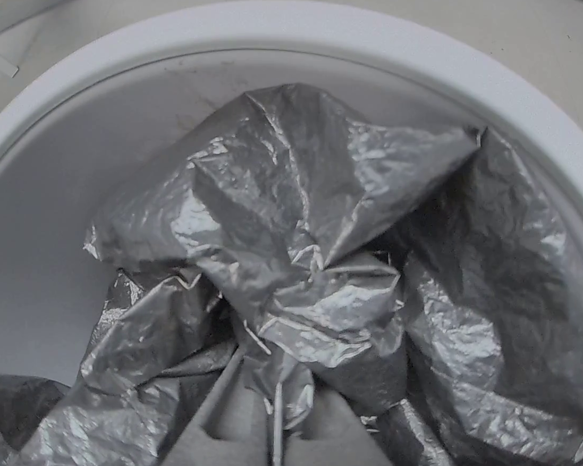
Q1. Guess how far pixel [150, 11] is from the lens.
A1. 13.6 inches

Q2. What depth does the camera see pixel [62, 5] at?
A2. 15.0 inches

Q3. how far is pixel [131, 11] from pixel [150, 11] in real life
A3. 2.0 inches

